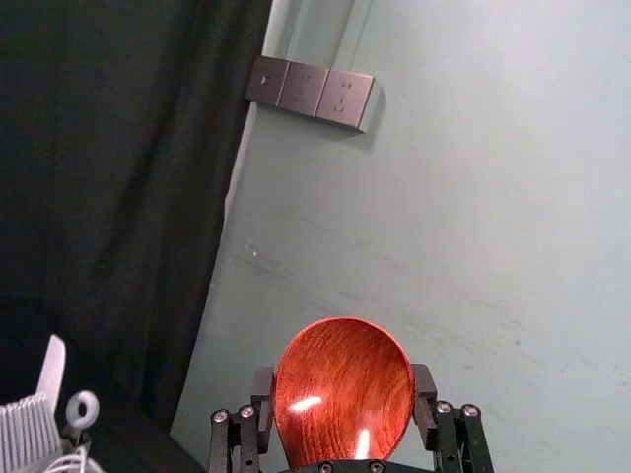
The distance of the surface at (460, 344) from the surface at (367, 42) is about 52.9 cm.
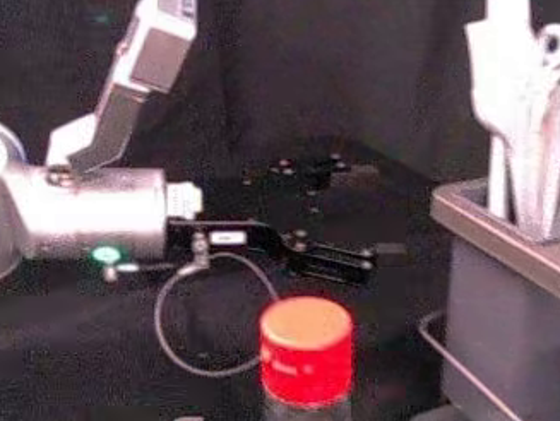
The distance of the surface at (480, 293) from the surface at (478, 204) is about 4.6 cm.
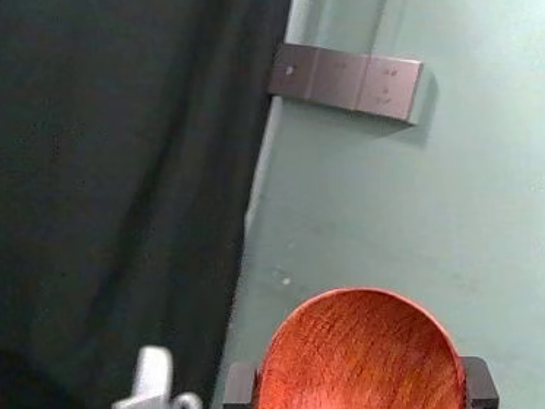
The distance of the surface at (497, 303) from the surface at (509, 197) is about 14.1 cm.
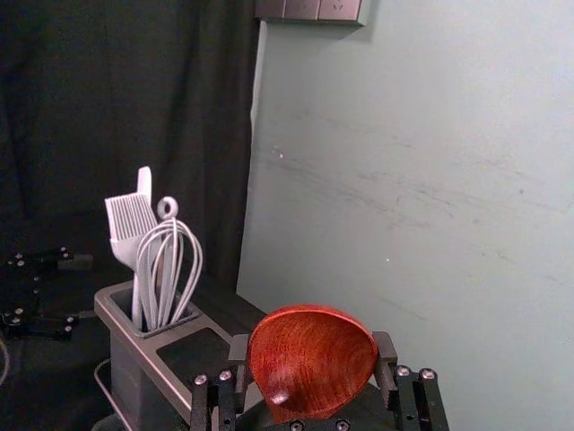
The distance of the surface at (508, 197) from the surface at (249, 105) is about 58.8 cm.
